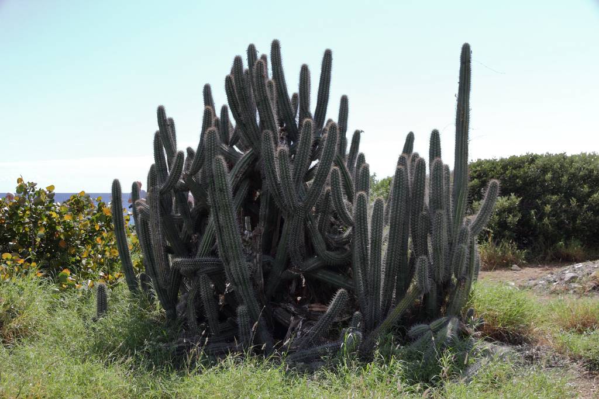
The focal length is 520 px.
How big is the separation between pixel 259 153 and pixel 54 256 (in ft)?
12.1

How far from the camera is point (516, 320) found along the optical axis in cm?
466

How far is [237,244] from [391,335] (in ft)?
4.45

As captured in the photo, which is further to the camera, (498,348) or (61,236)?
(61,236)

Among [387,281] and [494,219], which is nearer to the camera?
[387,281]

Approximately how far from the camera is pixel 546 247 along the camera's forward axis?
8.91 m

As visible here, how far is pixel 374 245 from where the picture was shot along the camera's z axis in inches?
158

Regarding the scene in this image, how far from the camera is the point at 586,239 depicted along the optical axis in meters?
8.94

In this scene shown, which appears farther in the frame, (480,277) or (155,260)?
(480,277)

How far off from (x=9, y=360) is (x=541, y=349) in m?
4.29

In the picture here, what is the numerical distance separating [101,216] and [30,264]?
104cm

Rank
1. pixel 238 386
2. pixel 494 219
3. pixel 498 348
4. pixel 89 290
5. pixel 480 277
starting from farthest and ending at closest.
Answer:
pixel 494 219 → pixel 480 277 → pixel 89 290 → pixel 498 348 → pixel 238 386

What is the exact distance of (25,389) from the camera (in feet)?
10.8

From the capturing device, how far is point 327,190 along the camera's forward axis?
14.1 ft

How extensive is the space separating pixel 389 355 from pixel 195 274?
5.57 ft

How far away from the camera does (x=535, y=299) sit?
5309 mm

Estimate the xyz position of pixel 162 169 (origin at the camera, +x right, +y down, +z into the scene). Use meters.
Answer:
(-1.23, -0.27, 4.66)

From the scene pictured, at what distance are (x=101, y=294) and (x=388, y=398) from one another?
9.42 ft

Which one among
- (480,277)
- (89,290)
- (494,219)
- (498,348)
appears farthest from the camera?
(494,219)

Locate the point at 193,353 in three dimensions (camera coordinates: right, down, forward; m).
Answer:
(-0.83, 1.21, 4.04)

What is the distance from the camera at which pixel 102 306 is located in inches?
186

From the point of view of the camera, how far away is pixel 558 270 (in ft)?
25.7

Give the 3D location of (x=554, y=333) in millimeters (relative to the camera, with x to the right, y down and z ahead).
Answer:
(2332, 1229, 4707)
